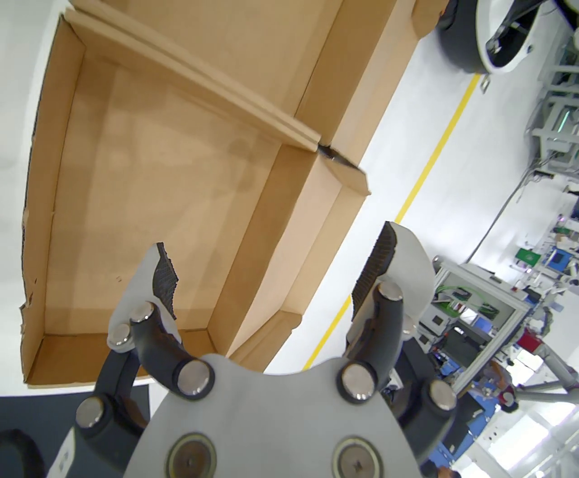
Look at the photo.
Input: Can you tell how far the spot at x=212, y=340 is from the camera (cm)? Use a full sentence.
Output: The camera is separated from the spot at x=212, y=340 by 33.4 cm.
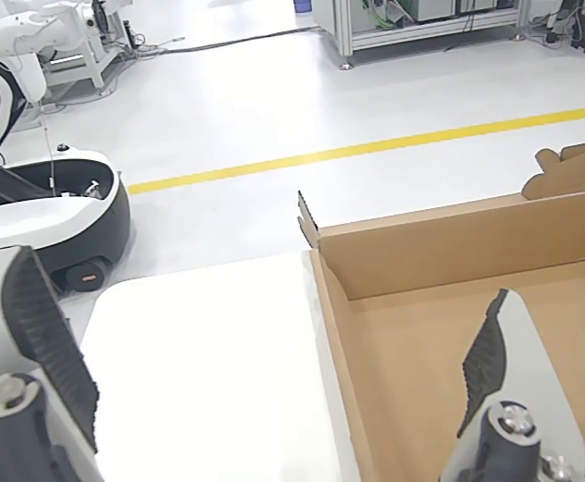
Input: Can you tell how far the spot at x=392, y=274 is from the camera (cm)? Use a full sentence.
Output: The camera is separated from the spot at x=392, y=274 by 41.3 cm.
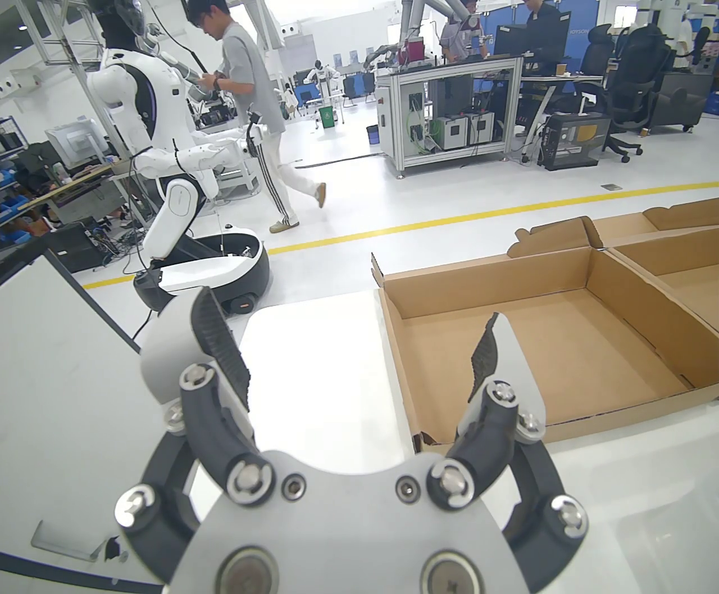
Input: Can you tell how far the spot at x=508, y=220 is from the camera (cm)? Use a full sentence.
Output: The camera is separated from the spot at x=508, y=220 by 187.3 cm.
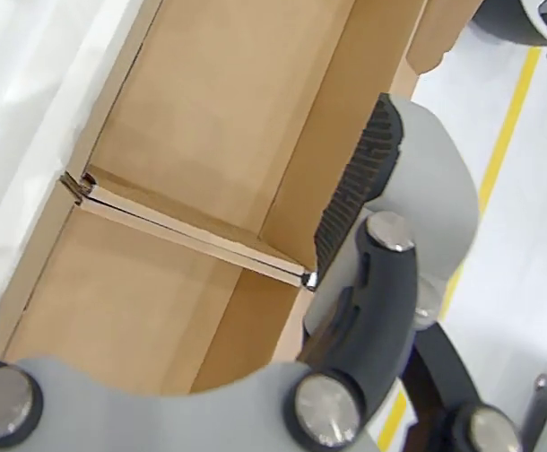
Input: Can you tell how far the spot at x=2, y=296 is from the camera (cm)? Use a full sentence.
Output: The camera is separated from the spot at x=2, y=296 by 30.3 cm.
